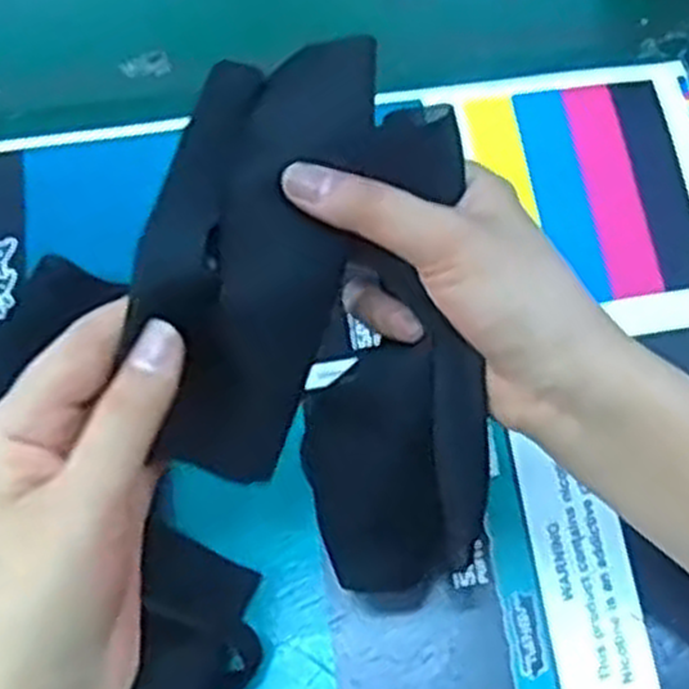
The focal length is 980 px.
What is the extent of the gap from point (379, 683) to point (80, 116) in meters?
0.329

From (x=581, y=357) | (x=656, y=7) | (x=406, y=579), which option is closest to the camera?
(x=581, y=357)

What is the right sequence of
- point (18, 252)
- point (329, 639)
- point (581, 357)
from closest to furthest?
1. point (581, 357)
2. point (329, 639)
3. point (18, 252)

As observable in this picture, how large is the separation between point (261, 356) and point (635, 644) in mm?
209

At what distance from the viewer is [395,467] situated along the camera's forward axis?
36.4 centimetres

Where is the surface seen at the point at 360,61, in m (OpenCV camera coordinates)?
(0.006, -0.105, 0.360)

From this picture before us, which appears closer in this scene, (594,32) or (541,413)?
(541,413)

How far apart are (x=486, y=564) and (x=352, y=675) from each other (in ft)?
0.239

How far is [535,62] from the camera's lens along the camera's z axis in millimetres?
538

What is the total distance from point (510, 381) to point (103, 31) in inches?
13.38

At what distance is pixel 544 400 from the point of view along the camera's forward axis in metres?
0.342

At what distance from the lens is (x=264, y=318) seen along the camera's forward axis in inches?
13.55

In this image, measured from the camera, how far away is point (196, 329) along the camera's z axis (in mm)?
331

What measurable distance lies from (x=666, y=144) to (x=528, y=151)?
0.074 m

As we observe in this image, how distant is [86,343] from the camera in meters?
0.326

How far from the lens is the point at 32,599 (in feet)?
0.970

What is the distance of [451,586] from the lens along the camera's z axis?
1.418 feet

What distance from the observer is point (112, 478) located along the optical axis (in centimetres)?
31.1

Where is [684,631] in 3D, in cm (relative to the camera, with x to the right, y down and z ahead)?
(14.7, 12.5, 41.1)

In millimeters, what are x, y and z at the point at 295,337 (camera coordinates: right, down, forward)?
(-17, -3, 354)

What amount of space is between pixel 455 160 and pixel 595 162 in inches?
6.87

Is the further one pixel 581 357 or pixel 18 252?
pixel 18 252
